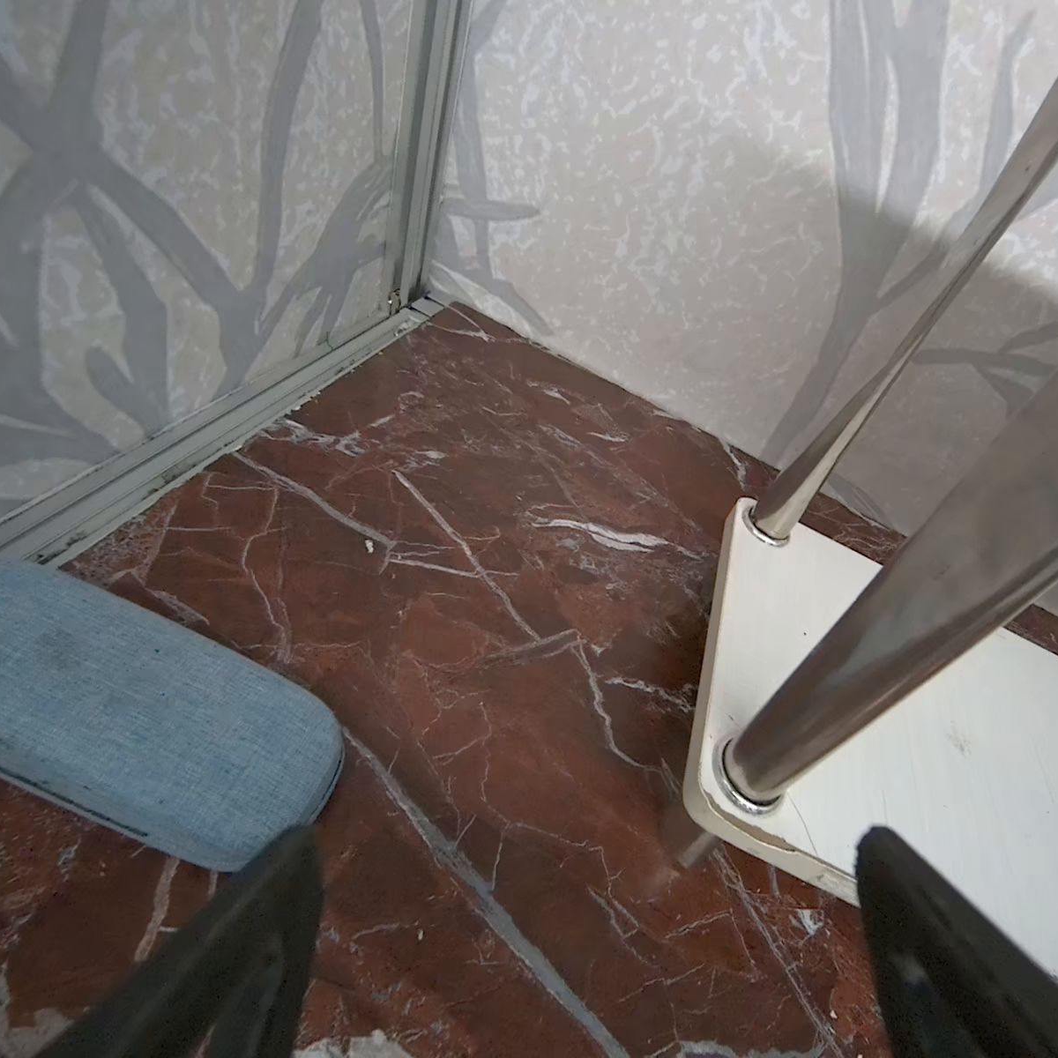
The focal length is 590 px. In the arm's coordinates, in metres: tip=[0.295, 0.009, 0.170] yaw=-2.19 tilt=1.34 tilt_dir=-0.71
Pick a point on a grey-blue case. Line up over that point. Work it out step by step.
Grey-blue case: pixel (91, 705)
Going straight down, the gripper lands: below the image
Gap right in the image ≈ -0.131 m
Gap up in the image ≈ 0.079 m
Image right, in the arm's axes = (cos(yaw), sin(yaw)) = (cos(-2.19), sin(-2.19)) = (-0.580, -0.814)
Image up, in the arm's axes = (-sin(yaw), cos(yaw)) = (0.814, -0.580)
Move = gap right · image right + gap up · image up = -0.131 · (-0.580, -0.814) + 0.079 · (0.814, -0.580) = (0.140, 0.061) m
New position = tip + move = (0.295, 0.009) + (0.140, 0.061) = (0.435, 0.070) m
Distance to move = √(0.140² + 0.061²) = 0.153 m
Lined up before the move (within 0.02 m)? 0.153 ≥ 0.02, so no
